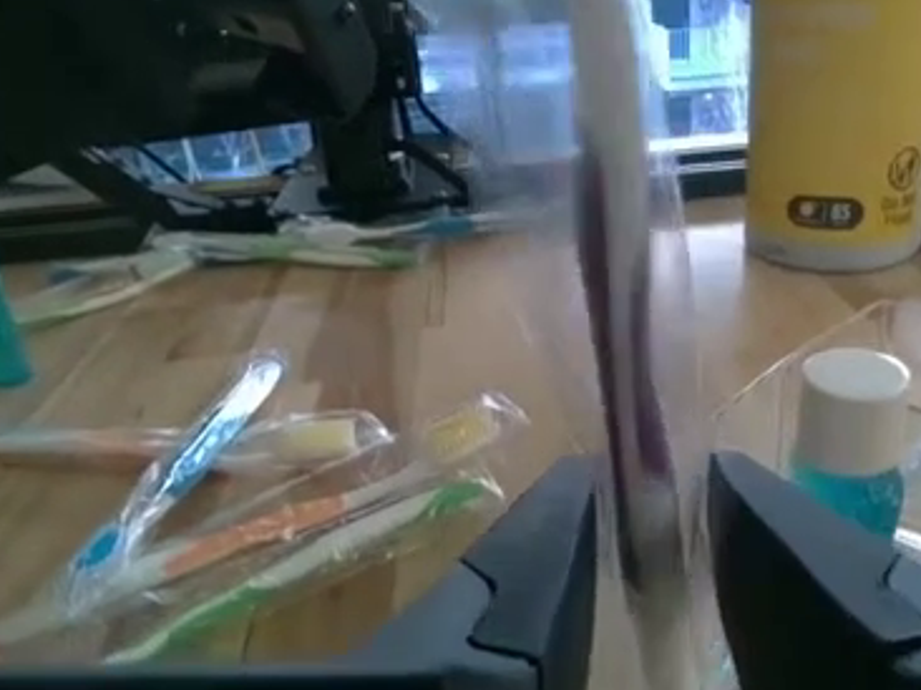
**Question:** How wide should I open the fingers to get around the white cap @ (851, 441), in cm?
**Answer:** 2.2 centimetres

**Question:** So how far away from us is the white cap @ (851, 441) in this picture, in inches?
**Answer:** 6.6 inches

